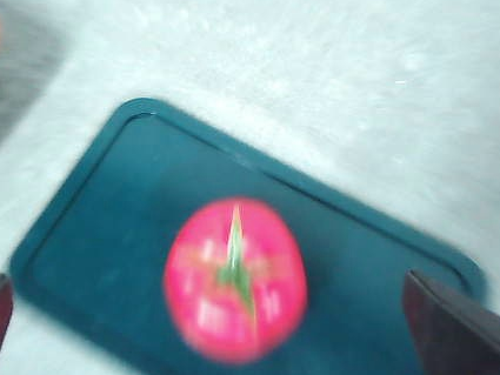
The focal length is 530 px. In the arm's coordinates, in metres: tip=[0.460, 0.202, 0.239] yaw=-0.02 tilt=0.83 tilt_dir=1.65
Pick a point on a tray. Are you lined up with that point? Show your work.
Tray: pixel (117, 235)
Where the gripper would land, going straight down: (240, 369)
Error right in the picture: about -0.078 m
Error up in the picture: about 0.078 m
Picture right, in the arm's axes = (cos(yaw), sin(yaw)) = (cos(-0.02), sin(-0.02)) = (1.000, -0.020)
Picture up, in the arm's axes = (-sin(yaw), cos(yaw)) = (0.020, 1.000)
Move = error right * picture right + error up * picture up = -0.078 * (1.000, -0.020) + 0.078 * (0.020, 1.000) = (-0.076, 0.080) m
Target = tip + move = (0.460, 0.202) + (-0.076, 0.080) = (0.384, 0.282) m
Distance to move = sqrt((-0.076)^2 + 0.080^2) = 0.110 m
Lined up (within 0.02 m)? 0.110 >= 0.02, so no
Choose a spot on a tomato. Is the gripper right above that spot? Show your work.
Tomato: pixel (235, 280)
Where the gripper would land, going straight down: (240, 369)
Error right in the picture: about 0.000 m
Error up in the picture: about 0.035 m
Picture right, in the arm's axes = (cos(yaw), sin(yaw)) = (cos(-0.02), sin(-0.02)) = (1.000, -0.020)
Picture up, in the arm's axes = (-sin(yaw), cos(yaw)) = (0.020, 1.000)
Move = error right * picture right + error up * picture up = 0.000 * (1.000, -0.020) + 0.035 * (0.020, 1.000) = (0.001, 0.035) m
Target = tip + move = (0.460, 0.202) + (0.001, 0.035) = (0.461, 0.237) m
Distance to move = sqrt(0.001^2 + 0.035^2) = 0.035 m
Lined up (within 0.02 m)? 0.035 >= 0.02, so no
